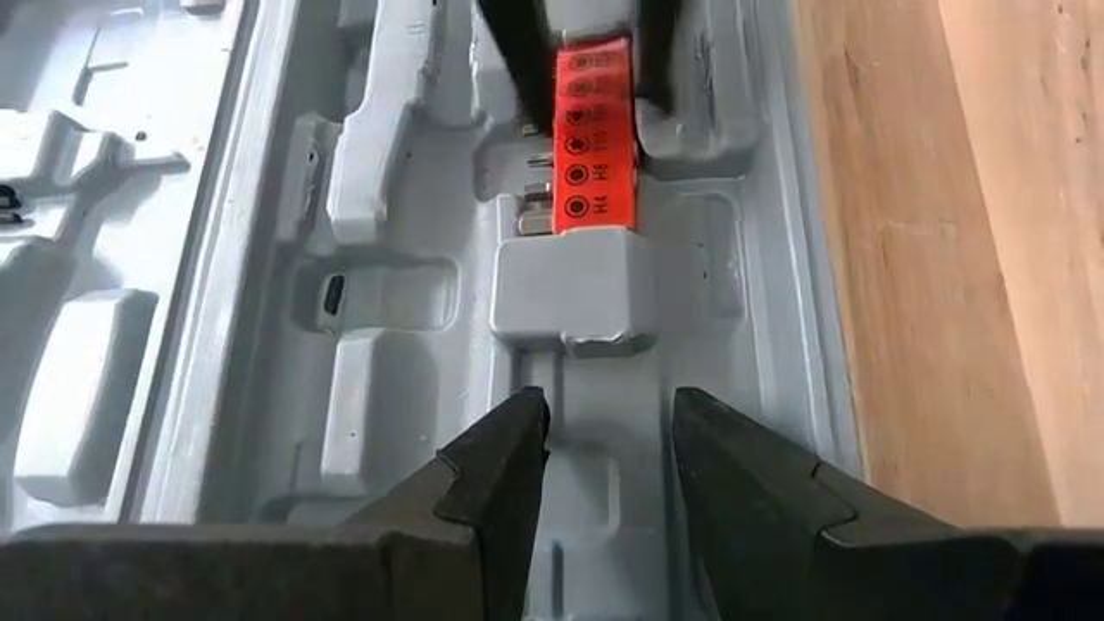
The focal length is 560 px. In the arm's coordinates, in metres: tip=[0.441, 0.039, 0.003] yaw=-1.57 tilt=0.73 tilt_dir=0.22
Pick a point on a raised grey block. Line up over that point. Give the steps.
Raised grey block: pixel (570, 283)
Going straight down, the gripper lands at: (608, 413)
Error right in the image ~ -0.005 m
Error up in the image ~ 0.022 m
Image right, in the arm's axes = (cos(yaw), sin(yaw)) = (cos(-1.57), sin(-1.57)) = (0.001, -1.000)
Image up, in the arm's axes = (-sin(yaw), cos(yaw)) = (1.000, 0.001)
Move = error right * image right + error up * image up = -0.005 * (0.001, -1.000) + 0.022 * (1.000, 0.001) = (0.022, 0.005) m
Target = tip + move = (0.441, 0.039) + (0.022, 0.005) = (0.463, 0.044) m
Distance to move = sqrt(0.022**2 + 0.005**2) = 0.023 m
Lined up to begin with (within 0.02 m)? 0.023 >= 0.02, so no
